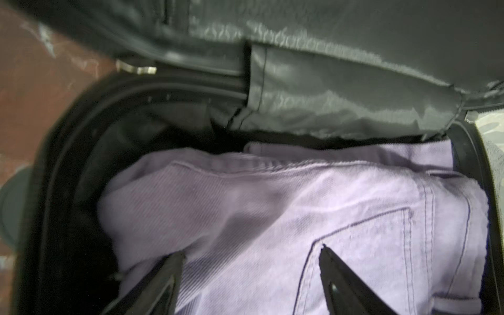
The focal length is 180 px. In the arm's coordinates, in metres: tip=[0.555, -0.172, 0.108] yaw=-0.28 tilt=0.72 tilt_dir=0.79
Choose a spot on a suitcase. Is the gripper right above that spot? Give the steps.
Suitcase: pixel (323, 73)
Where the gripper would land: (242, 252)
Offset right in the image ≈ 0.040 m
Offset up in the image ≈ 0.098 m
Image right, in the arm's axes = (cos(yaw), sin(yaw)) = (cos(-0.28), sin(-0.28)) = (0.961, -0.276)
Image up, in the arm's axes = (-sin(yaw), cos(yaw)) = (0.276, 0.961)
Move = offset right · image right + offset up · image up = 0.040 · (0.961, -0.276) + 0.098 · (0.276, 0.961) = (0.065, 0.083) m
New position = tip + move = (0.555, -0.172) + (0.065, 0.083) = (0.620, -0.089) m
Distance to move = √(0.065² + 0.083²) = 0.105 m
Lined up (within 0.02 m)? 0.105 ≥ 0.02, so no
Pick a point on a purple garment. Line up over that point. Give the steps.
Purple garment: pixel (251, 212)
Where the gripper would land: (242, 252)
Offset right in the image ≈ 0.006 m
Offset up in the image ≈ 0.020 m
Image right, in the arm's axes = (cos(yaw), sin(yaw)) = (cos(-0.28), sin(-0.28)) = (0.961, -0.276)
Image up, in the arm's axes = (-sin(yaw), cos(yaw)) = (0.276, 0.961)
Move = offset right · image right + offset up · image up = 0.006 · (0.961, -0.276) + 0.020 · (0.276, 0.961) = (0.011, 0.018) m
New position = tip + move = (0.555, -0.172) + (0.011, 0.018) = (0.566, -0.154) m
Distance to move = √(0.011² + 0.018²) = 0.021 m
Lined up before moving (within 0.02 m)? 0.021 ≥ 0.02, so no
